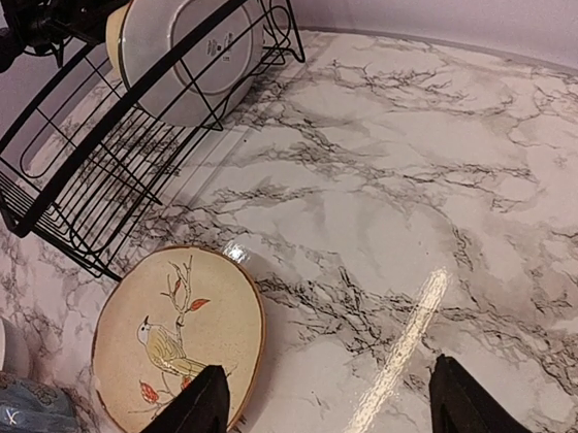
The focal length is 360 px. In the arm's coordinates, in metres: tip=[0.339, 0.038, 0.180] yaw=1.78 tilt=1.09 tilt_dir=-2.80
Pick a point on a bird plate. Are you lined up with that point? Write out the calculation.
Bird plate: pixel (184, 312)
Going straight down, the gripper lands at: (384, 403)
Error right in the picture ≈ -0.179 m
Error up in the picture ≈ 0.081 m
Picture right, in the arm's axes = (cos(yaw), sin(yaw)) = (cos(1.78), sin(1.78)) = (-0.208, 0.978)
Picture up, in the arm's axes = (-sin(yaw), cos(yaw)) = (-0.978, -0.208)
Move = error right · picture right + error up · picture up = -0.179 · (-0.208, 0.978) + 0.081 · (-0.978, -0.208) = (-0.042, -0.192) m
New position = tip + move = (0.339, 0.038) + (-0.042, -0.192) = (0.297, -0.154) m
Length of the move = √((-0.042)² + (-0.192)²) = 0.197 m
Lined up (within 0.02 m)? 0.197 ≥ 0.02, so no
